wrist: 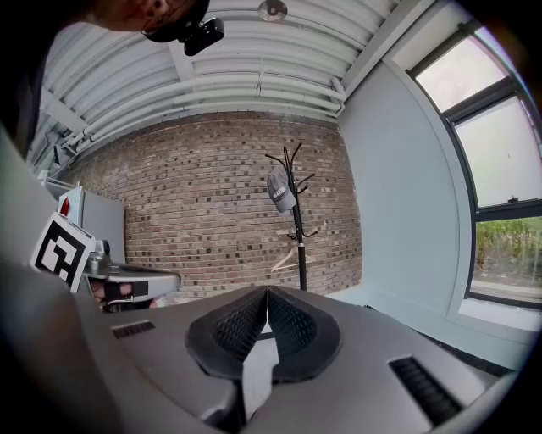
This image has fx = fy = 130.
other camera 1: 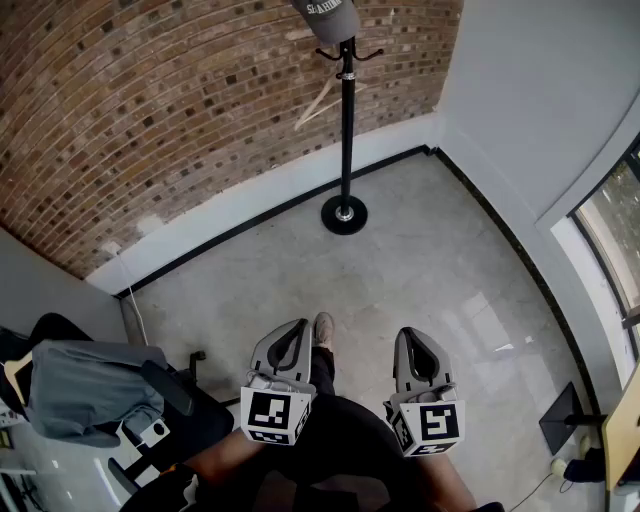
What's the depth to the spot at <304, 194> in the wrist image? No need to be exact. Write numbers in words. one hundred thirty-two centimetres
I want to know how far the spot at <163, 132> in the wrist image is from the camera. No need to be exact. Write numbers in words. one hundred ten centimetres
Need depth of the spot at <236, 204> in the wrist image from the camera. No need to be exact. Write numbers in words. one hundred twenty centimetres
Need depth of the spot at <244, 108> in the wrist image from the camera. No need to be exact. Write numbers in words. one hundred twenty-six centimetres
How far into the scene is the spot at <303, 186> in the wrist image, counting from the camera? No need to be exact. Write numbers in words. one hundred thirty-three centimetres
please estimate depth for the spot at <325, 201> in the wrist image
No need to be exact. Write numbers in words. one hundred thirty-six centimetres
